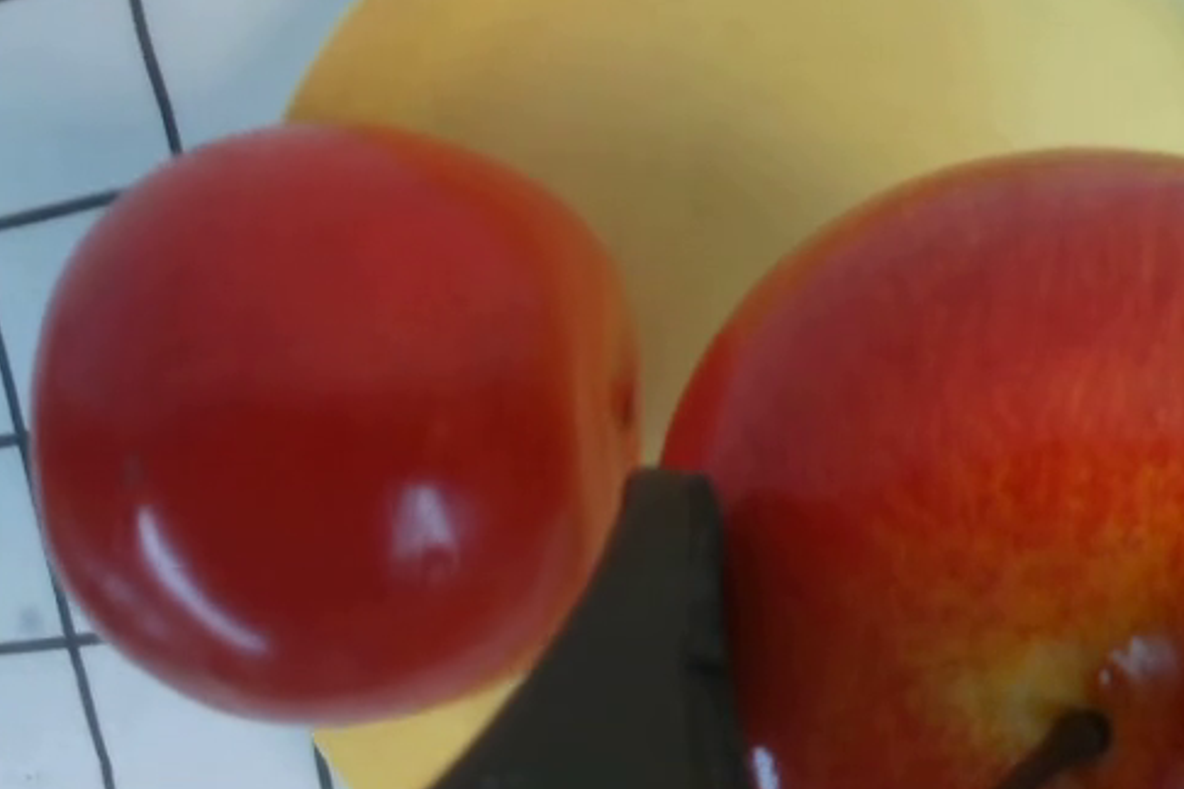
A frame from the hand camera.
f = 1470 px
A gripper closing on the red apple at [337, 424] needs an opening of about 2.9 in.
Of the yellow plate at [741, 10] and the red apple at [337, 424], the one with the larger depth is the yellow plate.
